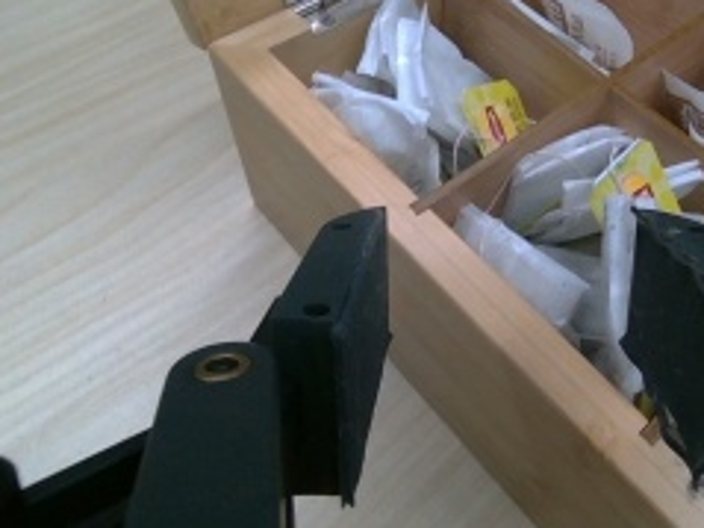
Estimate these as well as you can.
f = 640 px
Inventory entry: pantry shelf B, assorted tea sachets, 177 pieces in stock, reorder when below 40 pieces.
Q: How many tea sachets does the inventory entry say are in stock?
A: The entry lists 177 pieces in stock.
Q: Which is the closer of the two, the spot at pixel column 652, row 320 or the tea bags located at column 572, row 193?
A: The spot at pixel column 652, row 320 is the nearer one.
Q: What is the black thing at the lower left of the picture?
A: A gripper finger
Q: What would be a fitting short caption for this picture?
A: Robot gripper beside a wooden tea box
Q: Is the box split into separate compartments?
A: Yes, by dividers
